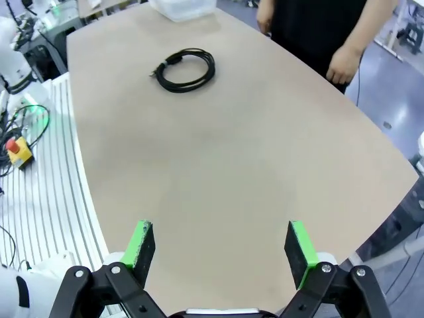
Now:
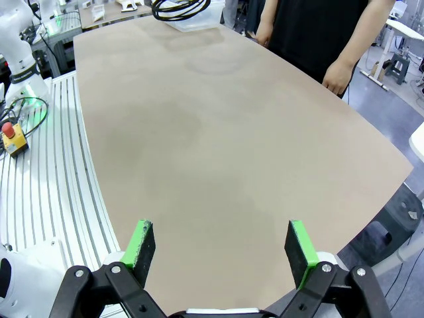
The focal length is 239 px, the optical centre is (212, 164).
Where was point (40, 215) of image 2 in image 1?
[51, 227]
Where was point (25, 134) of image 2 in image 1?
[30, 145]
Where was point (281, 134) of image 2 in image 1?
[275, 146]
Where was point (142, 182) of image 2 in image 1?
[134, 208]
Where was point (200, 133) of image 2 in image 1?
[190, 149]
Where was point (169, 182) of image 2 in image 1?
[159, 207]
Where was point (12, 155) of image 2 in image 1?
[20, 168]
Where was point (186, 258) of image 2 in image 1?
[175, 283]
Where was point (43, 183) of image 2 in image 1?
[51, 194]
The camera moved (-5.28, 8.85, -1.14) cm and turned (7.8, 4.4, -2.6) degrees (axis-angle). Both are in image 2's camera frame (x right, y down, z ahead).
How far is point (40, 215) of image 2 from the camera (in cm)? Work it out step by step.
Match in image 1: (51, 227)
Lens distortion: too large to triangulate
Depth by eye ≈ 46.7 cm
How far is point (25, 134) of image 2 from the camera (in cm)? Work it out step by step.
Match in image 1: (30, 145)
Lens distortion: too large to triangulate
Depth by eye ≈ 63.8 cm
